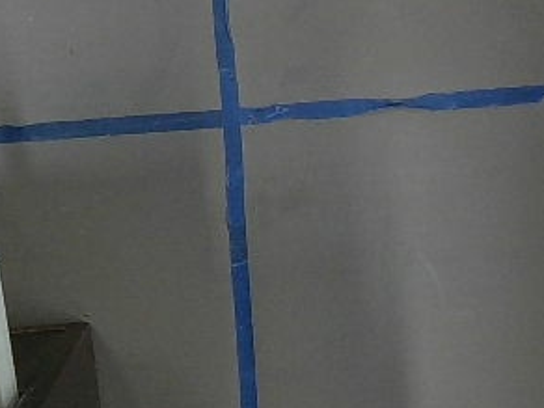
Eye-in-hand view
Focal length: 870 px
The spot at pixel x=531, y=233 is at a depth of 20 inches.
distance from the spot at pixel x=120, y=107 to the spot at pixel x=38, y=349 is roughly 6 inches
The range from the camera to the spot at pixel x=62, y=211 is 19 inches.
